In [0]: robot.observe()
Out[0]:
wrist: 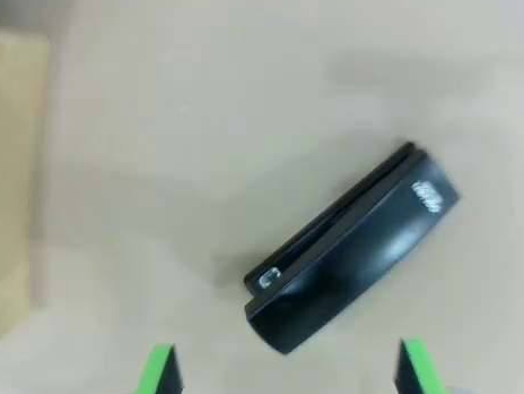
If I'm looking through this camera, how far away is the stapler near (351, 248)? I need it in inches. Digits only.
6.8
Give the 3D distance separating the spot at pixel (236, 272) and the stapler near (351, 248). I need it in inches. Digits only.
3.1
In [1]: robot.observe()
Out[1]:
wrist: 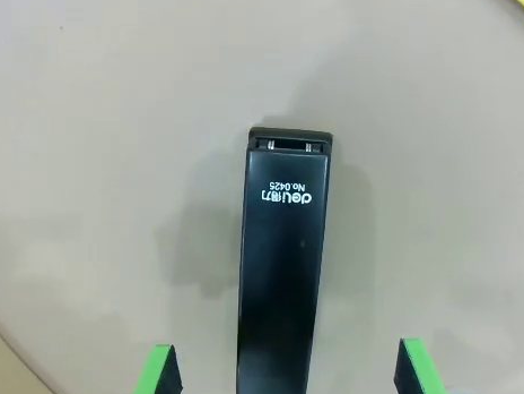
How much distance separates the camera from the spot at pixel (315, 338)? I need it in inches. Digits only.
7.6
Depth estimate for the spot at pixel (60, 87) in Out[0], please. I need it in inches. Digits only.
8.4
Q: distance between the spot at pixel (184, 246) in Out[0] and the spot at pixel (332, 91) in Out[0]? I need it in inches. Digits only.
4.6
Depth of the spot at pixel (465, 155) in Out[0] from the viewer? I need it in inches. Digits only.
7.8
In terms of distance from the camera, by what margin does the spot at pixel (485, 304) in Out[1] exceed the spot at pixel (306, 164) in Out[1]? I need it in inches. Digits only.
1.9
